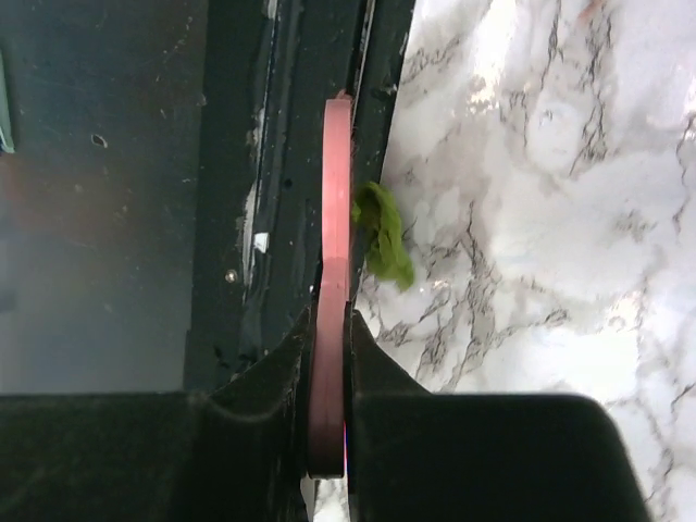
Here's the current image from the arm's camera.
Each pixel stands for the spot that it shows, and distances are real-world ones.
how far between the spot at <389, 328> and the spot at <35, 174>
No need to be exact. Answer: Looks like 17 inches.
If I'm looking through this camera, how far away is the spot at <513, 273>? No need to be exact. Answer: It's 10 inches away.
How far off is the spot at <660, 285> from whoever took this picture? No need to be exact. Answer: Looks like 8 inches.
